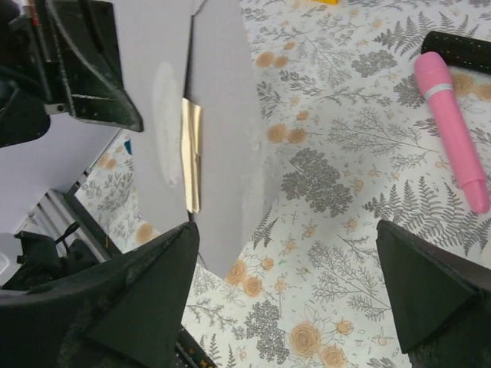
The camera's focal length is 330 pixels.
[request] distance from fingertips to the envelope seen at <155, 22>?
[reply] 0.177 meters
